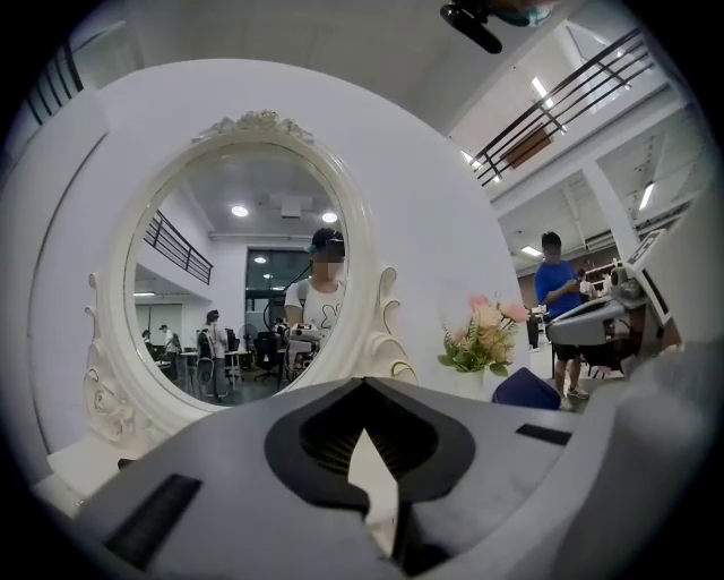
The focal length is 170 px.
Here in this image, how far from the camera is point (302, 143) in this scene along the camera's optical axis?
1.059ft

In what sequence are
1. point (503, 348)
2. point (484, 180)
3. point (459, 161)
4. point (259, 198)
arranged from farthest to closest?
1. point (484, 180)
2. point (459, 161)
3. point (259, 198)
4. point (503, 348)

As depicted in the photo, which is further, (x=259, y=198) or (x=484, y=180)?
(x=484, y=180)

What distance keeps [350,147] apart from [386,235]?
0.959 feet

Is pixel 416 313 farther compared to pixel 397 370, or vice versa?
pixel 416 313

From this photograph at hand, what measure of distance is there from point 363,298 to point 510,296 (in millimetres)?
677

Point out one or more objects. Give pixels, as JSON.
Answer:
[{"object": "oval mirror", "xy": [244, 283]}]

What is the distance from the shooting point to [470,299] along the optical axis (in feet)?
0.87

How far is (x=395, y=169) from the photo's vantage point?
1.485 feet

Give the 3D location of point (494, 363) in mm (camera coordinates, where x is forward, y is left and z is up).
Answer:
(236, -228, -126)

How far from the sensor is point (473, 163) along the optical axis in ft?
7.71

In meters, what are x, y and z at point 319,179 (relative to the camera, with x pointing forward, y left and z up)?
(0.353, 0.100, 0.258)

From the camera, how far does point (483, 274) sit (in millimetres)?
506

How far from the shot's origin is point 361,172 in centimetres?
39.0

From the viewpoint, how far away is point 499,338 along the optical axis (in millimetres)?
230

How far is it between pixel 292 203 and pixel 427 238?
340 mm

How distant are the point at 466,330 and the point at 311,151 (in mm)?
499

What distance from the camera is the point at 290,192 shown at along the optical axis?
33.7 cm
